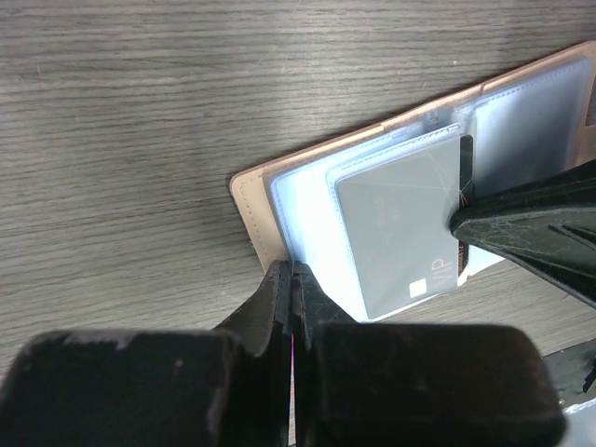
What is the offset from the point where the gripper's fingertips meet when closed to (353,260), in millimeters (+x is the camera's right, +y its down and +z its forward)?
(27, -3, 9)

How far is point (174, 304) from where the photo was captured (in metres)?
0.15

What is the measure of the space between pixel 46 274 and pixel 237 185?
0.07 m

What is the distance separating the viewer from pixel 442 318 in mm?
215

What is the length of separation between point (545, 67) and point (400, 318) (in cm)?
13.5

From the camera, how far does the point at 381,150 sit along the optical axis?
0.14m

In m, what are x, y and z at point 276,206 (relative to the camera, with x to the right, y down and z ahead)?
(-0.008, -0.007, 0.134)

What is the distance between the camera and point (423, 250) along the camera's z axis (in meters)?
0.17

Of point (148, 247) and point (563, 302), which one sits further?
point (563, 302)

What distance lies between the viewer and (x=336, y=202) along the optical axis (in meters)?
0.14

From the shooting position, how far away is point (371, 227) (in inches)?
5.98

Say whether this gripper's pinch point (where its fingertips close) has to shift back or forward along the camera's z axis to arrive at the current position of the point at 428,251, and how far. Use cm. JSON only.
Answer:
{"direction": "forward", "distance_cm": 2.0}

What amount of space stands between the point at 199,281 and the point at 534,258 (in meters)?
0.14

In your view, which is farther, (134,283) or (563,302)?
(563,302)

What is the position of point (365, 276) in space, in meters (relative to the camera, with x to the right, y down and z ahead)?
(0.030, 0.023, 0.164)

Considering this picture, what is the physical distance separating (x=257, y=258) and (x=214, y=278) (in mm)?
19

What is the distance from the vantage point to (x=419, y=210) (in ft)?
0.51

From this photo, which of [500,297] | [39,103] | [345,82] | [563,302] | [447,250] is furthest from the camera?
[563,302]

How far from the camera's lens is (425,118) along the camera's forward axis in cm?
13.8

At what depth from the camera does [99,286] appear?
131 mm

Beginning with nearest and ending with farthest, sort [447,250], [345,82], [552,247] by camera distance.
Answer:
[345,82]
[552,247]
[447,250]

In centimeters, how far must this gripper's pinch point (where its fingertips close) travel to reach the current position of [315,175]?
4.1

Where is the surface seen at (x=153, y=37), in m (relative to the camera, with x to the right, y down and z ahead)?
(-0.040, -0.051, 0.099)

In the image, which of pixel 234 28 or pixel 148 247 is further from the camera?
pixel 148 247

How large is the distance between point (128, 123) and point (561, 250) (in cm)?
16.4

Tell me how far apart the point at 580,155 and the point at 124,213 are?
0.20m

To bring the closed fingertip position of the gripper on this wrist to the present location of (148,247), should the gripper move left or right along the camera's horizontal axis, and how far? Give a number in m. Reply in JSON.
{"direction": "left", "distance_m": 0.050}
